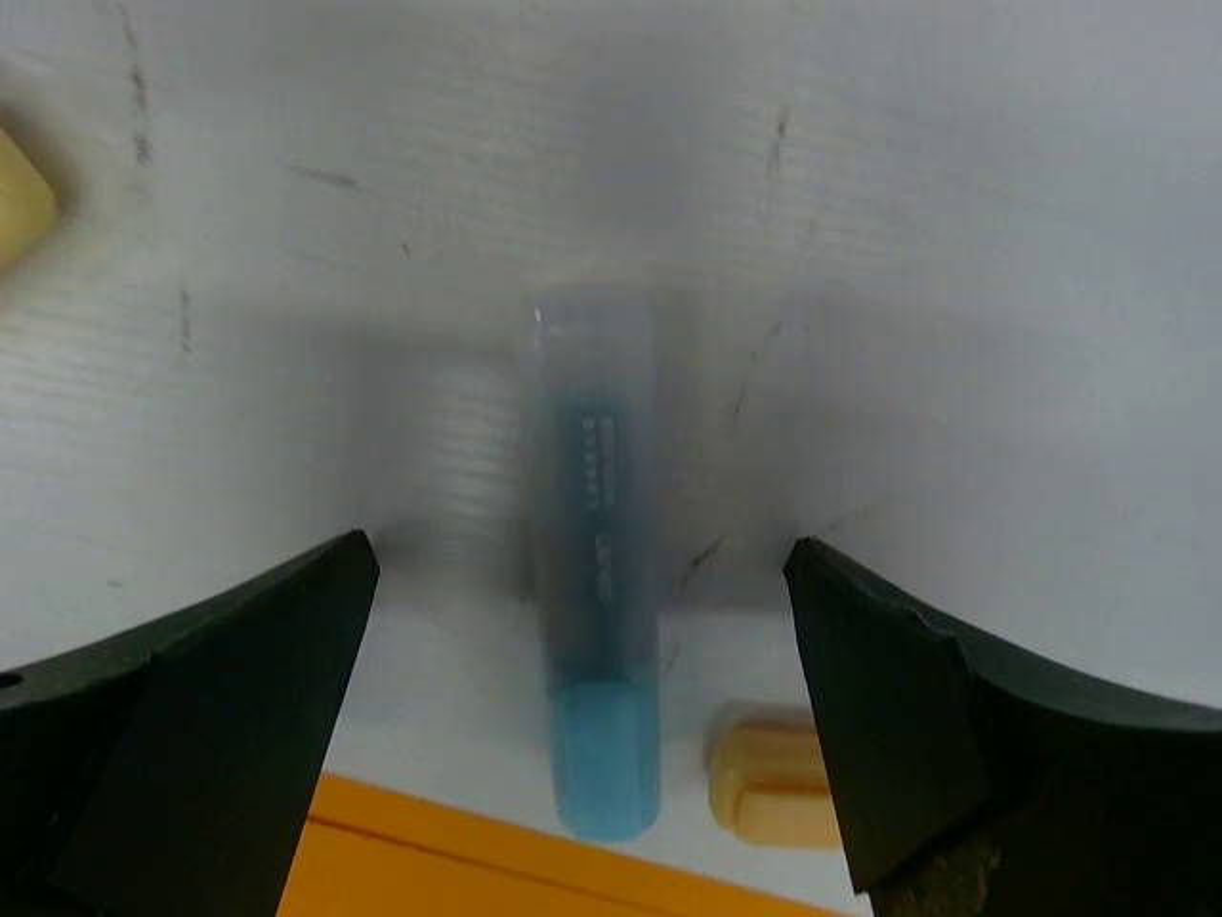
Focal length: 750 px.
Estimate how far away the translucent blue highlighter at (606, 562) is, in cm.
14.6
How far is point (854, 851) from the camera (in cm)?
11.4
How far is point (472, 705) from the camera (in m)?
0.166
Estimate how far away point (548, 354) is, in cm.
13.5
